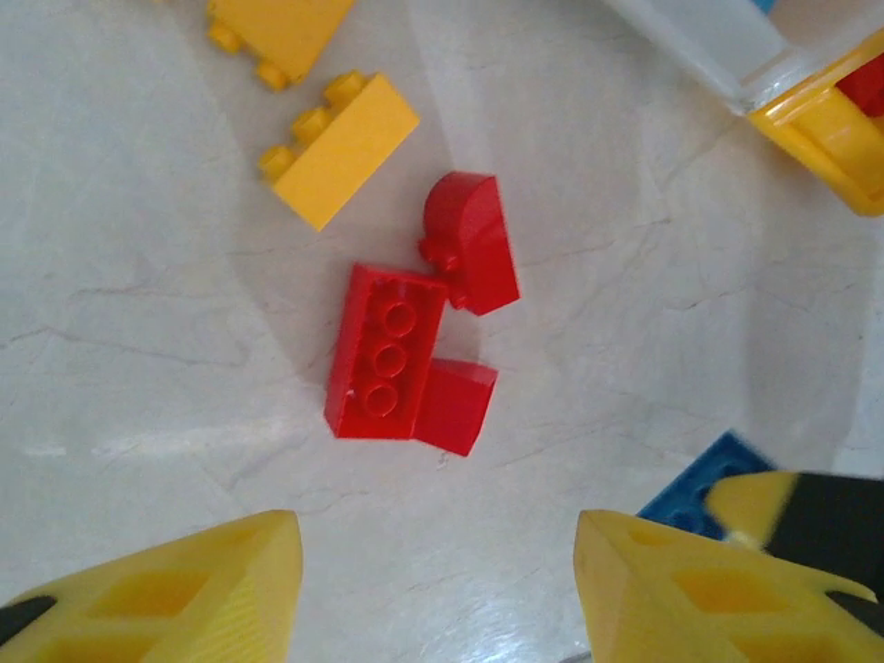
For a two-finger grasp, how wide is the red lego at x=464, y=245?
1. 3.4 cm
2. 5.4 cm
1
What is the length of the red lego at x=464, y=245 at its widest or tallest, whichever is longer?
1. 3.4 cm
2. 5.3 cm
2
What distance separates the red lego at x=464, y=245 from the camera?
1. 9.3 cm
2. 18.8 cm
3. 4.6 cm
2
